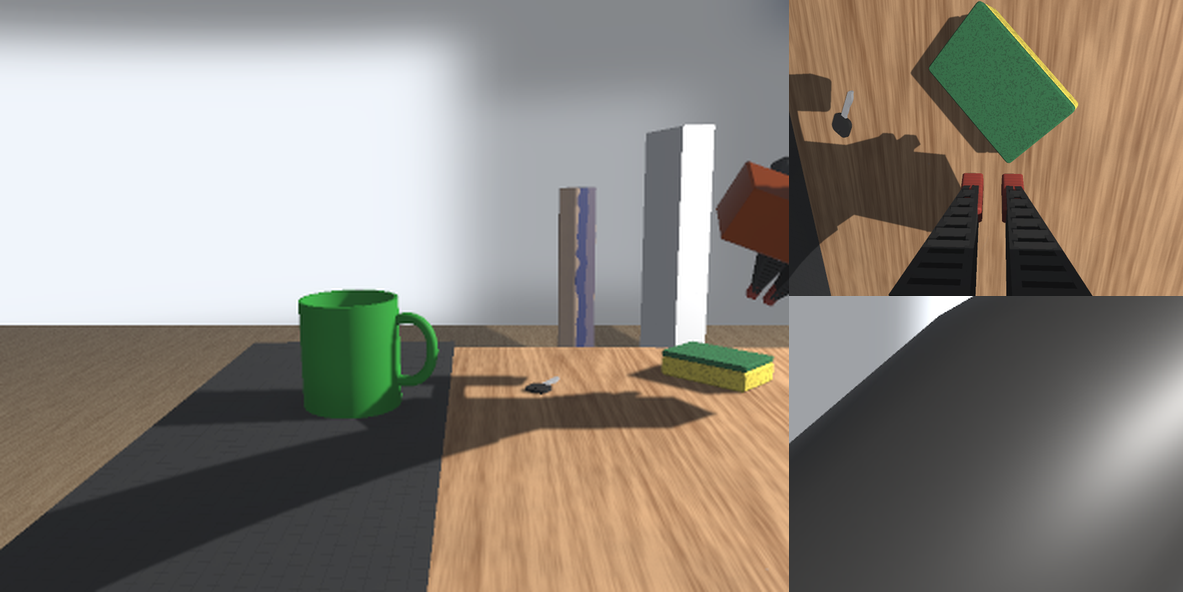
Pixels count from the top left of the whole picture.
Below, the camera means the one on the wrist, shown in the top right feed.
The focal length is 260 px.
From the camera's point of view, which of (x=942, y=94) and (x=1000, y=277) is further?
(x=1000, y=277)

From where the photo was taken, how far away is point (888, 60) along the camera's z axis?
0.22m

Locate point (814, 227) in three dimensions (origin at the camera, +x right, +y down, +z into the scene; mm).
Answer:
(-221, 103, 336)

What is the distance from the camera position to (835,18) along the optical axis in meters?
0.23

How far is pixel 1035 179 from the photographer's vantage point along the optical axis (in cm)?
19.4

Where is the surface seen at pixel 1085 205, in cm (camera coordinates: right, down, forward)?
(7.1, 4.1, 18.4)

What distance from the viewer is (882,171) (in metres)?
0.26

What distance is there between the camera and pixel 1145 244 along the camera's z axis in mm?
175

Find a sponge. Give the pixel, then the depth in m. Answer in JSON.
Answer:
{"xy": [1001, 82], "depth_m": 0.159}

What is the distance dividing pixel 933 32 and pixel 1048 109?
108 millimetres

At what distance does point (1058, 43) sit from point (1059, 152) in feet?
0.23

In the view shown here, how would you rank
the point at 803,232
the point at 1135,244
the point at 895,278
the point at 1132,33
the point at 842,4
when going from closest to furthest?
the point at 1132,33 < the point at 1135,244 < the point at 842,4 < the point at 895,278 < the point at 803,232

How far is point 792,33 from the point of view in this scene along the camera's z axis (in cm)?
25.7

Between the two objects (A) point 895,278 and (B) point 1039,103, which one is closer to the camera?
(B) point 1039,103

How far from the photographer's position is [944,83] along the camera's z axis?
0.17 meters

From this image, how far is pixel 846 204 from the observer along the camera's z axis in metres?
0.30

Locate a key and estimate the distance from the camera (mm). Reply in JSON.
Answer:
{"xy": [842, 119], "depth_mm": 256}

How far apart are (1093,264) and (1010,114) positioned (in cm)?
12.9
